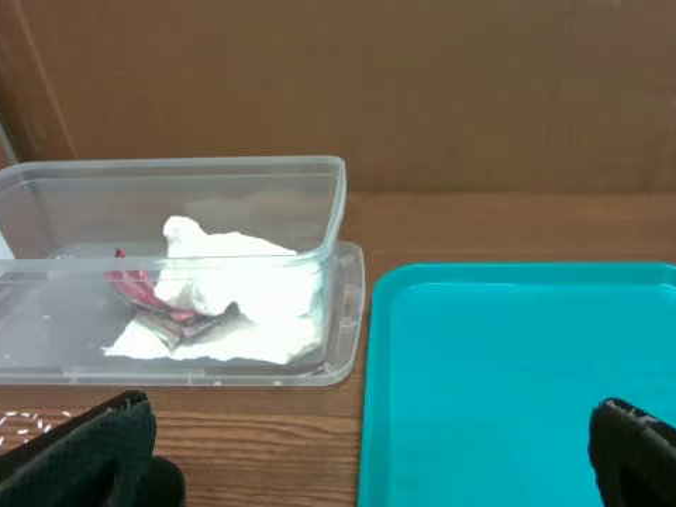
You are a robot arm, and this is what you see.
### what is distance of the point at (x=351, y=113) to the camera
Give it in centimeters. Roughly is fine. Format: JSON
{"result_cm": 57}

### Range to the point at (x=355, y=279)? Give it in centimeters. Roughly is fine. Format: JSON
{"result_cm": 42}

### Measure how far the point at (x=634, y=55) and the point at (x=318, y=49) are from each other. Give it in centimeters. Roughly is fine. Format: JSON
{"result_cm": 36}

### How far does the camera sit from the point at (x=0, y=462)? Give it in centimeters. Roughly is fine. Format: JSON
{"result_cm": 7}

### What's the spatial distance between the point at (x=272, y=121) and the point at (x=189, y=155)? Give it in centimeters. Roughly is fine. Format: JSON
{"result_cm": 13}

### Is the point at (x=634, y=55) out past 100 cm from the camera? Format: JSON
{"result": false}

### which is nearer, the point at (x=189, y=155) or the point at (x=318, y=49)
Format: JSON
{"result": "point at (x=318, y=49)"}

